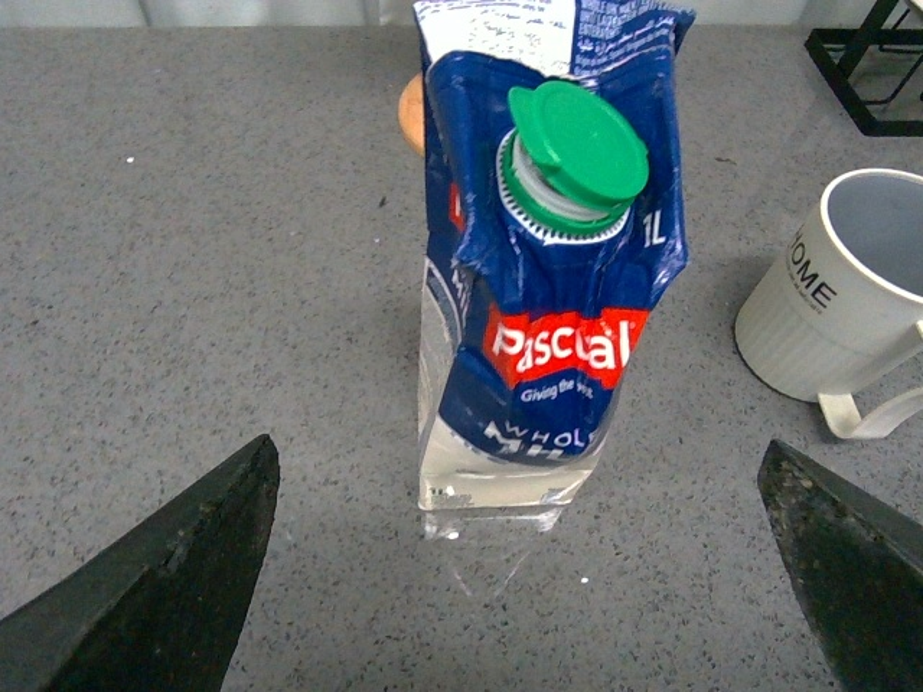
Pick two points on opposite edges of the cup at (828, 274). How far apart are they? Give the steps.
True span ≈ 11.9 cm
Edge pixels: (828, 185), (828, 424)
Span in pixels = 424 − 185 = 239 px
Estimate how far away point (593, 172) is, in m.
0.114
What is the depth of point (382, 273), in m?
0.348
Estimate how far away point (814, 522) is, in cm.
8.6
